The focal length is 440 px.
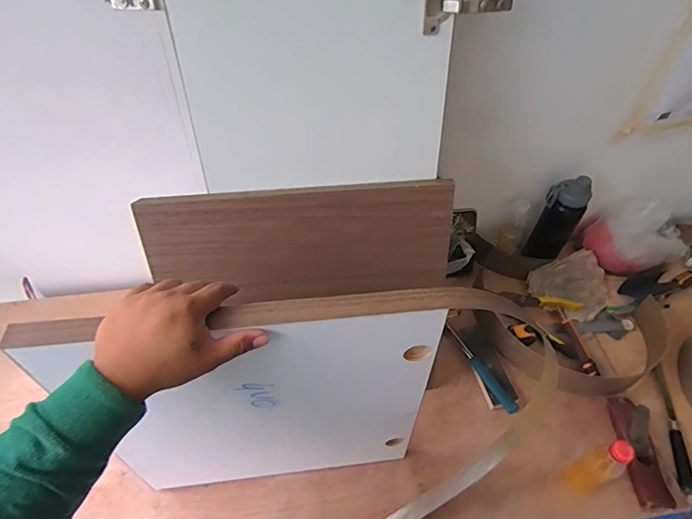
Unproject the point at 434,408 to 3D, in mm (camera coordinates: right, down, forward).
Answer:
(172, 289, 853)

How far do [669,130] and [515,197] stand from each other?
31.5 centimetres

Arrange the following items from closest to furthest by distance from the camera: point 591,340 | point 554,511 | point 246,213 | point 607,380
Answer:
point 246,213
point 554,511
point 607,380
point 591,340

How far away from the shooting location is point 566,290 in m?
1.023

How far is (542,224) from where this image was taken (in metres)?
0.995

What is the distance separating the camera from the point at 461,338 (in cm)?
92.4

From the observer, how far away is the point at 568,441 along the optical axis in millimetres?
822

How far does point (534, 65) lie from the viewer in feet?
2.452

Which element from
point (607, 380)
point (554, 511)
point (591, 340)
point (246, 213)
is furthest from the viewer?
point (591, 340)

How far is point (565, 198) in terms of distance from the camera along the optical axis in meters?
0.908

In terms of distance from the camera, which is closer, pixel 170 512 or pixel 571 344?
pixel 170 512

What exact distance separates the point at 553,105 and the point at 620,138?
0.193 metres

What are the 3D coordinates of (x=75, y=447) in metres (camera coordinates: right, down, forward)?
(-0.214, 0.149, 0.354)

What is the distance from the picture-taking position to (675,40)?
0.725m

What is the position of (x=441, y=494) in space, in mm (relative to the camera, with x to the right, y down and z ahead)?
(155, 380, 710)

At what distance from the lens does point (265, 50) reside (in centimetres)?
60.4

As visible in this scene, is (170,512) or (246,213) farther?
(170,512)

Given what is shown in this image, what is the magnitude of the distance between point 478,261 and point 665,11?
0.555 metres

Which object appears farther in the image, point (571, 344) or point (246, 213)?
point (571, 344)

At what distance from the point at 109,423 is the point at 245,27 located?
0.479 metres

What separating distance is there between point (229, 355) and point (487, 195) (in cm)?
70.0

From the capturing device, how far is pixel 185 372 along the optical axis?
406 millimetres

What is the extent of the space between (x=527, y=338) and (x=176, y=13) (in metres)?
0.813
